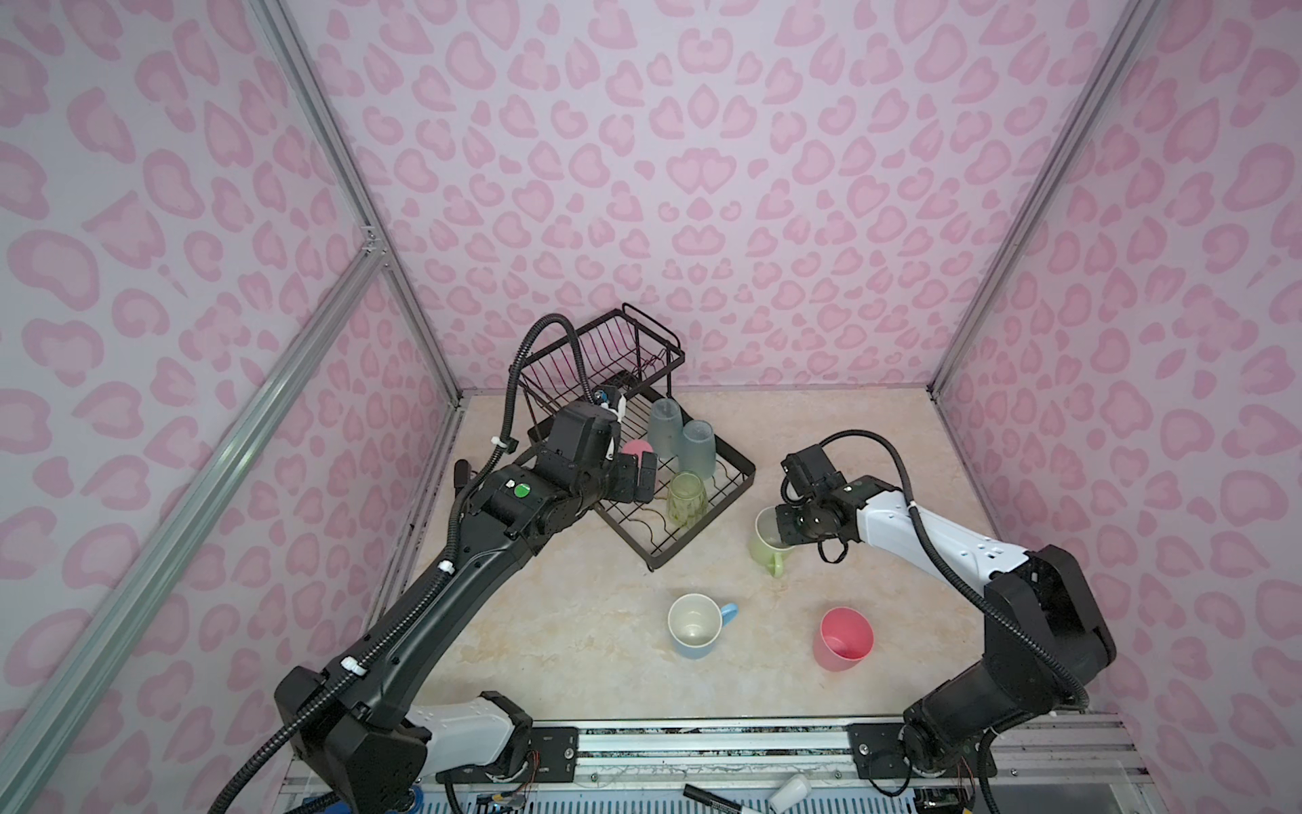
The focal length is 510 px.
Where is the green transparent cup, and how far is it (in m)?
(687, 494), 0.919 m
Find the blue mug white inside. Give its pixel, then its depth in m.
(696, 621), 0.856 m
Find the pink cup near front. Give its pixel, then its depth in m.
(844, 638), 0.848 m
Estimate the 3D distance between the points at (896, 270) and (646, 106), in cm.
57.8
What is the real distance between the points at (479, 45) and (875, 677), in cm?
114.7
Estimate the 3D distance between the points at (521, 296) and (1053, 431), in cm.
105.2
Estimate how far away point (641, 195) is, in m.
0.916
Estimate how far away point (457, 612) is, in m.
0.443
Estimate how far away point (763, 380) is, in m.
1.252
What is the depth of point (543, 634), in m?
0.867
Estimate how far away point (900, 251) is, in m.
0.995
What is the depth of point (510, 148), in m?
0.853
